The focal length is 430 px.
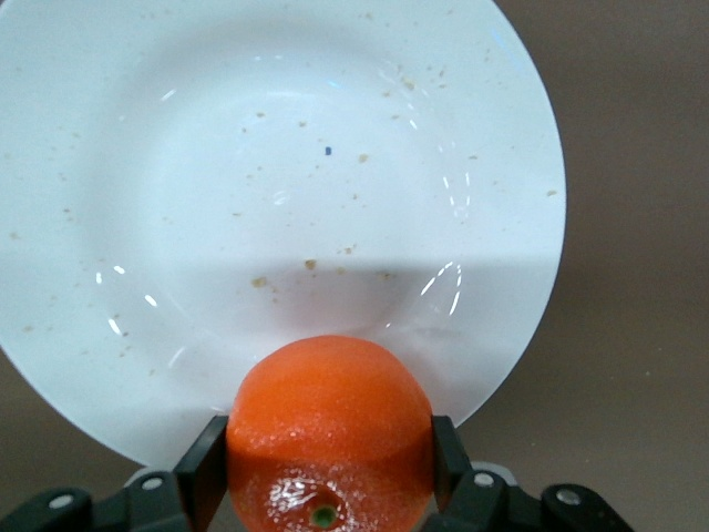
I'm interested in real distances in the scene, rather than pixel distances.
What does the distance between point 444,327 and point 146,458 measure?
14.1 centimetres

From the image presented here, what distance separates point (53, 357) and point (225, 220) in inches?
3.46

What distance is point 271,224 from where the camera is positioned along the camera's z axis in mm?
189

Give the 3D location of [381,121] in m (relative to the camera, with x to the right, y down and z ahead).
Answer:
(0.010, -0.064, 0.183)

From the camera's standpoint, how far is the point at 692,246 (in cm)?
21.6

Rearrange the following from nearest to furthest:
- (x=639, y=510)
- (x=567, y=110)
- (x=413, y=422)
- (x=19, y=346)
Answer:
1. (x=413, y=422)
2. (x=19, y=346)
3. (x=567, y=110)
4. (x=639, y=510)

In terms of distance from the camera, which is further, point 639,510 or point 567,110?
point 639,510

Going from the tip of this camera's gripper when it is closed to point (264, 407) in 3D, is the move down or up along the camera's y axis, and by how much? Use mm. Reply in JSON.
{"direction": "up", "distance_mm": 19}

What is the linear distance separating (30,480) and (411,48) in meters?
0.261

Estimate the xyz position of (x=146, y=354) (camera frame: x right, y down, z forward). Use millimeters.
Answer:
(-93, 37, 188)

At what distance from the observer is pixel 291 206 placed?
0.188m

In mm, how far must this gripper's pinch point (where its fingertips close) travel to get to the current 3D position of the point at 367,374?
39

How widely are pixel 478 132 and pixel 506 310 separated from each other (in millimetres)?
75

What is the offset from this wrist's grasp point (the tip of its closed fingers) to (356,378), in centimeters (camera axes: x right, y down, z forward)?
(1.0, -2.7, -2.5)

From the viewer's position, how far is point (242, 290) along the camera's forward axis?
0.194 meters

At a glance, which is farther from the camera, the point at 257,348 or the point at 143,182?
the point at 257,348

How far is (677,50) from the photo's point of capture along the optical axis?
0.193 m

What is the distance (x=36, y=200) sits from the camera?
0.164 meters

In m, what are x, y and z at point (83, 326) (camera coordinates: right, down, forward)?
(-0.114, 0.023, 0.177)

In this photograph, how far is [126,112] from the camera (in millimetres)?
167

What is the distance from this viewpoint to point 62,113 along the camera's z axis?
6.27 inches

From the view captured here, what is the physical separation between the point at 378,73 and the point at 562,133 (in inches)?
3.54

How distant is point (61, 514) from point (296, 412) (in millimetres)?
60

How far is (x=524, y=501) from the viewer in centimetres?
10.9

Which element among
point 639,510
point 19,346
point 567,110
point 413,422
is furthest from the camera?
point 639,510

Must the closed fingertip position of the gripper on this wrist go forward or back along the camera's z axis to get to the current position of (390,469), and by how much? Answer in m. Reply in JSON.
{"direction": "back", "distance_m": 0.036}

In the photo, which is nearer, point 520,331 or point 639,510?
point 520,331
